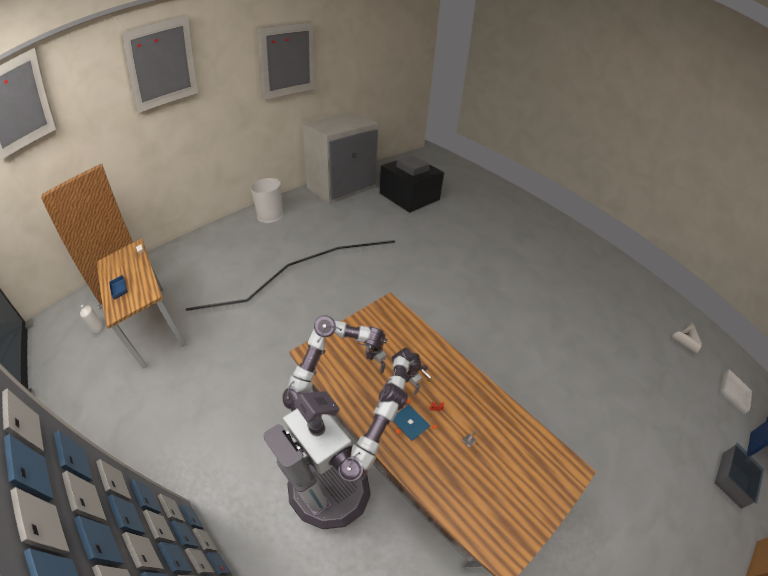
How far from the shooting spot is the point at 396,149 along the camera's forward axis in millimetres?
5851

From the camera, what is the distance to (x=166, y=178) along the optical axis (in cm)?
352.8

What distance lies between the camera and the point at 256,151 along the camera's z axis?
4174 mm

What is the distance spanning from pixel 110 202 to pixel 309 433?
3.09 meters

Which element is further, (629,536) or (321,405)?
(629,536)

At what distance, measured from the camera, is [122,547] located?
81.3 cm

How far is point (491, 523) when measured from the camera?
1475mm

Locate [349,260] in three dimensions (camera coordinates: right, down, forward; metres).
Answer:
(-0.380, -0.303, 3.905)

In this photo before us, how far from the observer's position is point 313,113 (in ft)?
14.37

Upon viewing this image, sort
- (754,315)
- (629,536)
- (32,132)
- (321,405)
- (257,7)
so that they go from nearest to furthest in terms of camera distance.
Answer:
(321,405) < (629,536) < (32,132) < (257,7) < (754,315)

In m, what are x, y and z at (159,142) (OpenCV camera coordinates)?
(-2.514, -1.629, 3.213)

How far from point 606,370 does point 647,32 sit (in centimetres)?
471.0

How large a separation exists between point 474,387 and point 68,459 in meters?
2.08

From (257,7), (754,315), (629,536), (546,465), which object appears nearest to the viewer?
(546,465)

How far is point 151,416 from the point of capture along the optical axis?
2.43 metres

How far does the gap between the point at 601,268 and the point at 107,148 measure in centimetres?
609.5

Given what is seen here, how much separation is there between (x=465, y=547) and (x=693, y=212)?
5526 millimetres

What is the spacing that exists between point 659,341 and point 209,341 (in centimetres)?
485.0

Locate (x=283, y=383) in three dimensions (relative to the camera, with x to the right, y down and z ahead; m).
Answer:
(-0.832, 0.791, 2.802)

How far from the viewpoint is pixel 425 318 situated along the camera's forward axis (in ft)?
11.09

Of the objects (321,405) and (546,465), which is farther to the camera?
(546,465)

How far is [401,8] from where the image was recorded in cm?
405.2

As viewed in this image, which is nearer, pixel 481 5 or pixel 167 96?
pixel 167 96
